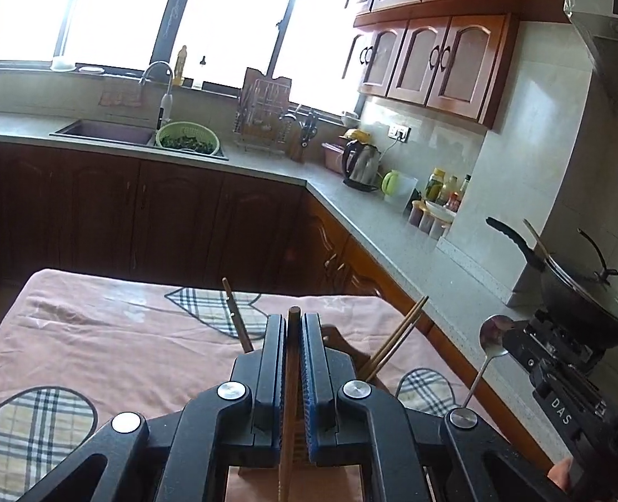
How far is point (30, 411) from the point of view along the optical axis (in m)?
0.286

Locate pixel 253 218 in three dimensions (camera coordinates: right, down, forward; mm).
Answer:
(-250, -145, 1521)

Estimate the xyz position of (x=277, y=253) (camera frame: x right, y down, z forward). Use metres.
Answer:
(-0.153, 0.012, 1.643)

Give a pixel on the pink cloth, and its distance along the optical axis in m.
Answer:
(93, 356), 0.411 m

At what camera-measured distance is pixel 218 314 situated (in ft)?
1.977

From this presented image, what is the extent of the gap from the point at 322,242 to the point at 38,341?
1.093m

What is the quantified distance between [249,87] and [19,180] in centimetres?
128.0

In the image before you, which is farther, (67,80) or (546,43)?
(67,80)

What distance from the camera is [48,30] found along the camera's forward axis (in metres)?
1.219

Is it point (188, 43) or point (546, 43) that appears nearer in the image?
point (546, 43)

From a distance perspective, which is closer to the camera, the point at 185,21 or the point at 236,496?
the point at 236,496

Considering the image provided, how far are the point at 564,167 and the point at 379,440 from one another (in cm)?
104.1

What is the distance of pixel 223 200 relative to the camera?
1.436m

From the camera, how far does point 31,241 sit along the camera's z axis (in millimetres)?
1189

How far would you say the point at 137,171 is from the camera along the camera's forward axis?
125.0cm

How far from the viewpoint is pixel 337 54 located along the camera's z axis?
76.56 inches

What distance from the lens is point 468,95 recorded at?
3.514ft

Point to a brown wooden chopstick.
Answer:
(288, 412)

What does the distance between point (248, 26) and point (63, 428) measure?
2.089 m
